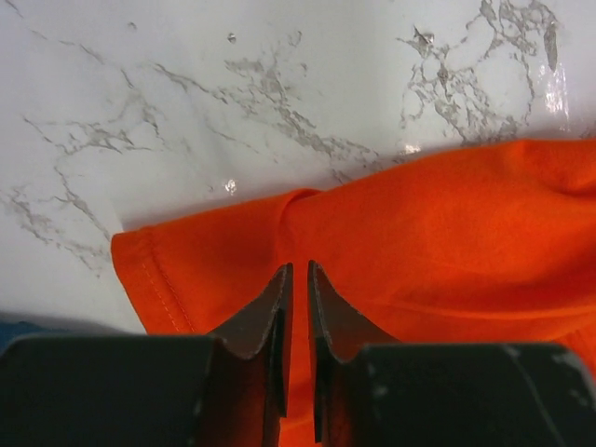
Guess how far the orange cloth @ x=447, y=223 is from the lens. No need to be exact.
Answer: I'd say 16 centimetres.
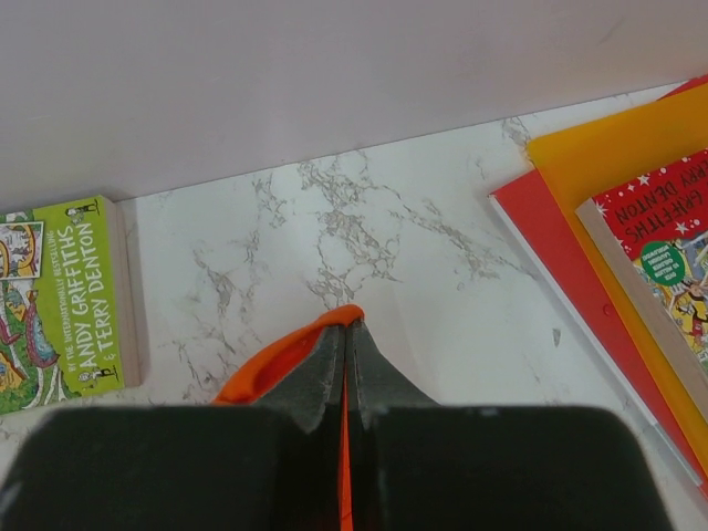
Guess how far the red sheet @ x=553, y=237 is from the lens. No need to be exact.
Answer: I'd say 31 centimetres.
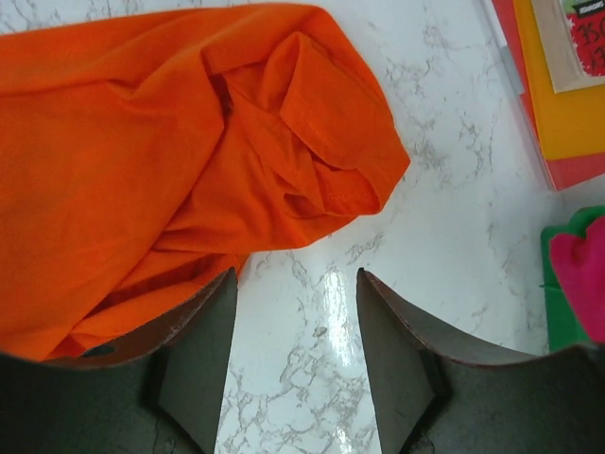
Guess how far the bunched cloth @ x=170, y=161 is from the lens. No need to be exact.
Answer: I'd say 29 centimetres.
